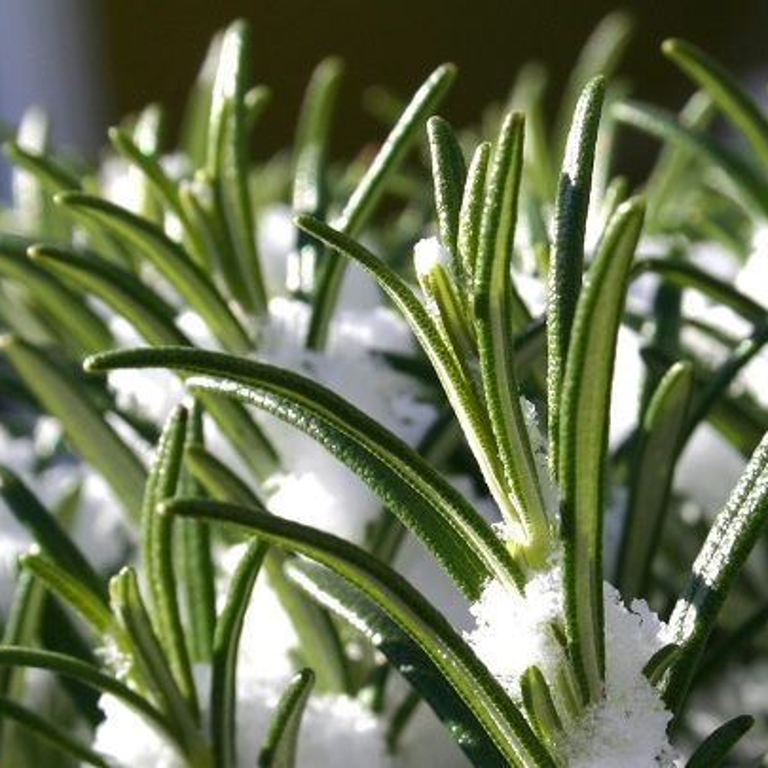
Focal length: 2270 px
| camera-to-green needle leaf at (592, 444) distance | 120 millimetres |
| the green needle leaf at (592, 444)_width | 3 millimetres |
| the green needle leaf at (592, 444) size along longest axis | 26 millimetres |
